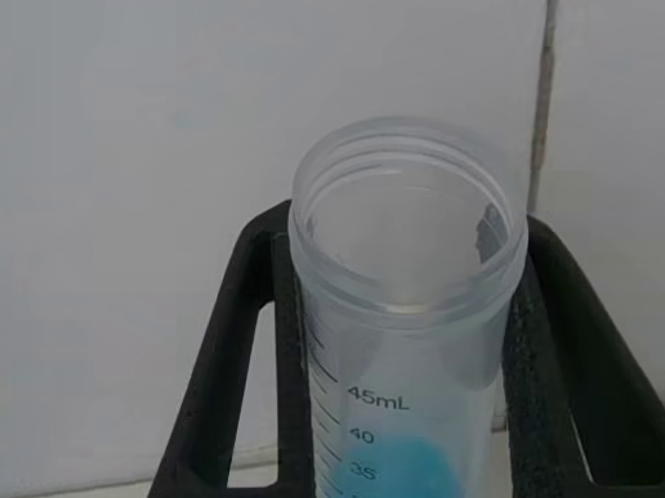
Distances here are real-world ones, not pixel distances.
Query: For the log: distance between the point at 272,157 and the point at 53,156?
Result: Around 0.075 m, point to point.
Query: Estimate the camera's range to the point at 56,58.
Result: About 0.260 m from the camera.
Query: What's the z-distance of the point at 272,157 from the camera?
Result: It's about 0.295 m away.
Query: Can you tell how far the point at 110,342 is from the camera?
Result: 0.343 m, roughly.
Query: What's the z-distance of the point at 594,67 from the camera?
Result: 0.289 m from the camera.
Query: Are the camera and the point at 76,417 more than 0.85 m apart? Reply YES or NO.
Result: NO
Query: Given the point at 53,156 and the point at 656,269, return the one closer to the camera.
Result: It looks like the point at 53,156 is nearer.
Query: Straight-line distance, the point at 76,417 to the point at 594,67?
Result: ~0.261 m
